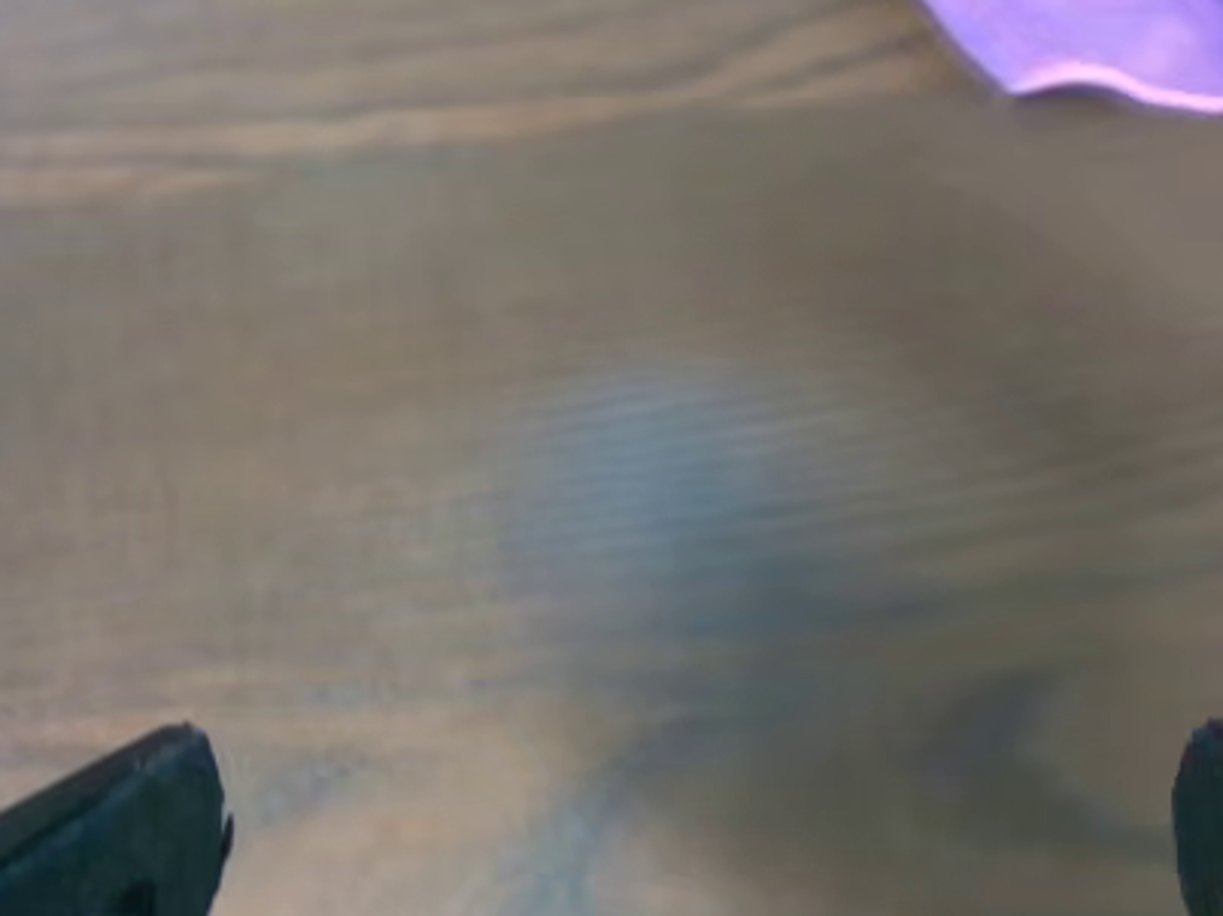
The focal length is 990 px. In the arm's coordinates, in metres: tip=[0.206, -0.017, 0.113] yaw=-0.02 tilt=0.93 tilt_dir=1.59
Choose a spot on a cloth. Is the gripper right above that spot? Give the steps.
Cloth: at (1209, 7)
Going straight down, the gripper lands at: (719, 901)
Offset right in the image: about 0.152 m
Offset up in the image: about 0.244 m
Image right, in the arm's axes = (cos(yaw), sin(yaw)) = (cos(-0.02), sin(-0.02)) = (1.000, -0.020)
Image up, in the arm's axes = (-sin(yaw), cos(yaw)) = (0.020, 1.000)
Move = offset right * image right + offset up * image up = 0.152 * (1.000, -0.020) + 0.244 * (0.020, 1.000) = (0.157, 0.241) m
Goal = tip + move = (0.206, -0.017) + (0.157, 0.241) = (0.363, 0.224) m
Distance to move = sqrt(0.157^2 + 0.241^2) = 0.288 m
Lined up (within 0.02 m)? 0.288 >= 0.02, so no
